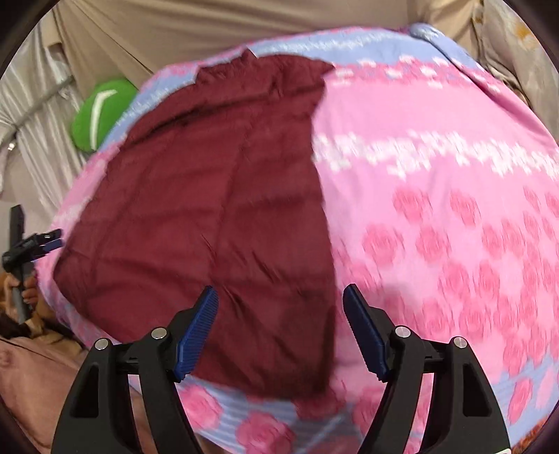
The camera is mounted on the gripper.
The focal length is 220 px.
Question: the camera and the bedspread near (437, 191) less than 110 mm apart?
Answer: No.

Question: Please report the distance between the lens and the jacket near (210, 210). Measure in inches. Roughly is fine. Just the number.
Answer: 9

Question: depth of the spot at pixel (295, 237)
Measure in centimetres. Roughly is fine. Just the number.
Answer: 18

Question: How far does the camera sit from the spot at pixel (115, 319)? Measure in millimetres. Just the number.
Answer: 186

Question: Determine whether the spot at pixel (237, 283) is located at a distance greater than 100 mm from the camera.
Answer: Yes.

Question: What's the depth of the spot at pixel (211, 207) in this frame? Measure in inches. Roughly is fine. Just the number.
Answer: 9

